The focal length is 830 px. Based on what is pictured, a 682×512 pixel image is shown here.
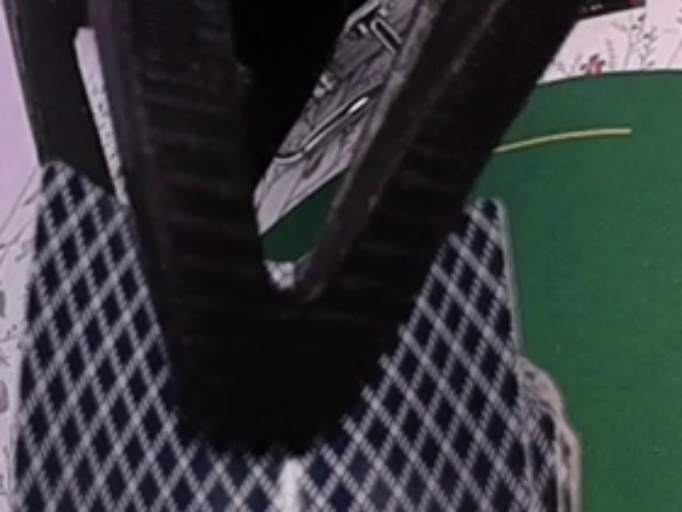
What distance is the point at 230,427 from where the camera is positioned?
7.6 centimetres

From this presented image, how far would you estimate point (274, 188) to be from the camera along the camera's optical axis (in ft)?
1.586

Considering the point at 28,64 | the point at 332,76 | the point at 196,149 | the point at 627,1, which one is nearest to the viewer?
the point at 196,149

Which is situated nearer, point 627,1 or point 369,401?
point 369,401

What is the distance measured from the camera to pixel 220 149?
72mm

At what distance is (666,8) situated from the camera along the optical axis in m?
0.391

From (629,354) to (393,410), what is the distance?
263mm

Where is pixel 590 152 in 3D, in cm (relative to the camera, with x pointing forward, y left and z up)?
(37.3, -11.6, 4.7)

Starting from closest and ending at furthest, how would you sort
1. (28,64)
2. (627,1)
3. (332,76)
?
(28,64), (627,1), (332,76)

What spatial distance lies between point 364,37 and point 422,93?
16.67 inches

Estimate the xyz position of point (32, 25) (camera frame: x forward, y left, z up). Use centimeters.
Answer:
(12.5, 5.0, 3.7)

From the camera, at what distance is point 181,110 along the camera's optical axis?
70 mm

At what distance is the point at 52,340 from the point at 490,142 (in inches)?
1.93

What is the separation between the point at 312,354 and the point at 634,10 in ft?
1.262

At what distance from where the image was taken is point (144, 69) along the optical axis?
0.223 ft

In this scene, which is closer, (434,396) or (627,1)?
(434,396)

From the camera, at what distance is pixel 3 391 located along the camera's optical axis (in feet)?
1.763

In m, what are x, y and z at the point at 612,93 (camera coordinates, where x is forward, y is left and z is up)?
(0.382, -0.132, 0.077)

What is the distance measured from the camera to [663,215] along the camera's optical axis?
0.337 metres

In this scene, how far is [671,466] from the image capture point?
284mm

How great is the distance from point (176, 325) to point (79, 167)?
0.196 feet

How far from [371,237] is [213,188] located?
16mm
